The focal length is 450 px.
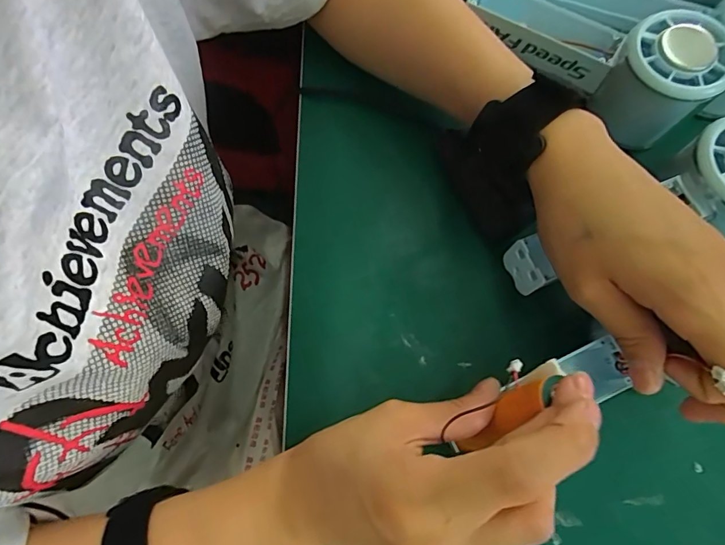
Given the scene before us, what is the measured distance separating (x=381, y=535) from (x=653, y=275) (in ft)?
0.459

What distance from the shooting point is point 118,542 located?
0.206m

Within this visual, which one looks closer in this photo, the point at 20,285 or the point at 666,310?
the point at 20,285

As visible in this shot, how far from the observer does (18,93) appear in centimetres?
14.8

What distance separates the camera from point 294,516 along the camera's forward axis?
193 mm

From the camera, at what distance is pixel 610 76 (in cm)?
27.6

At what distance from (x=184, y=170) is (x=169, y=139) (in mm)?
16

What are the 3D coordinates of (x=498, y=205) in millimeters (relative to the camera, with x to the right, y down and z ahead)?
(74, -37, 252)

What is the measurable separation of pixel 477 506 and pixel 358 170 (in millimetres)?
214

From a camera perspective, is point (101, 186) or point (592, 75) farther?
point (592, 75)

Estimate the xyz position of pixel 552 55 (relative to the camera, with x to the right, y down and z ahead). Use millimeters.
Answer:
(117, -135, 288)

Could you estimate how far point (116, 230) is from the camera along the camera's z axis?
0.642ft

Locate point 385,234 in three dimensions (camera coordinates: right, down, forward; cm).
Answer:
(1.4, -2.4, 28.9)

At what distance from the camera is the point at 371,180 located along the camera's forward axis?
298mm

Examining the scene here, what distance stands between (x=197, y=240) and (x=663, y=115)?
270 mm

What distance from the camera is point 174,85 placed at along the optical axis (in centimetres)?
19.6

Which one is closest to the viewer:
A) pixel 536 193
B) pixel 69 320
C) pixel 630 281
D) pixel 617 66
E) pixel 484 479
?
pixel 484 479

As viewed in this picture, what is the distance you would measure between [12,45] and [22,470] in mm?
162

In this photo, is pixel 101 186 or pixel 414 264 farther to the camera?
pixel 414 264

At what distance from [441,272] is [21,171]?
212 mm

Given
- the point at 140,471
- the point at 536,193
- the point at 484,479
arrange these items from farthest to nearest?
1. the point at 140,471
2. the point at 536,193
3. the point at 484,479

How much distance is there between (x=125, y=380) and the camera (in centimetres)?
19.5

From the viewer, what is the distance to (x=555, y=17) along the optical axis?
0.948 ft
